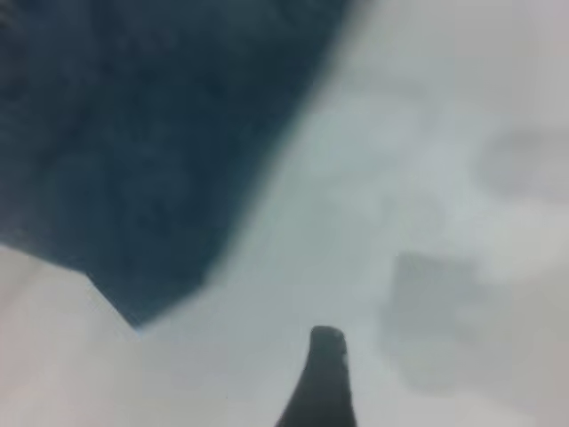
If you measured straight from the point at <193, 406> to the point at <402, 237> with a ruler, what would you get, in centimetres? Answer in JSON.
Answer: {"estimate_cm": 12.3}
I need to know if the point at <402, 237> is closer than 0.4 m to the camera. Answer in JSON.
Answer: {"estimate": true}
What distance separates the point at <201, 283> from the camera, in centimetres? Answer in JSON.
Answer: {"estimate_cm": 25.0}
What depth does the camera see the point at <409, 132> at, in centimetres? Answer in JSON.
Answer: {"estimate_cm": 21.9}
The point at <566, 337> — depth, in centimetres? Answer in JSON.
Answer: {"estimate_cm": 20.3}
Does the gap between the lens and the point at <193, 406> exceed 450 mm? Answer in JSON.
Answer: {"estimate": false}
